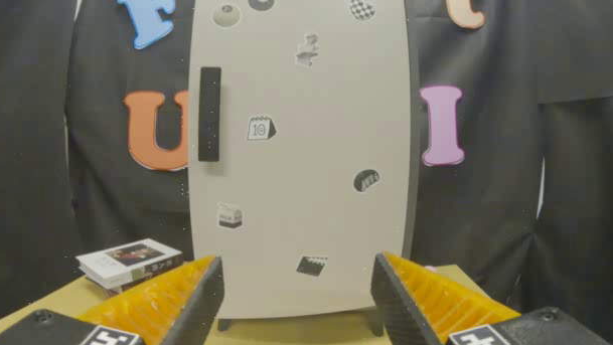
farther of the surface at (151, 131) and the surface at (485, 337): the surface at (151, 131)
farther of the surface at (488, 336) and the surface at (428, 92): the surface at (428, 92)
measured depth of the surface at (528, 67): 932 mm
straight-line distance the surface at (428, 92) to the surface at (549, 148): 526 mm
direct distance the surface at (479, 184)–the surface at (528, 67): 536 mm
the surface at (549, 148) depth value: 921 mm
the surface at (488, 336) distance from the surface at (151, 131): 1113 mm
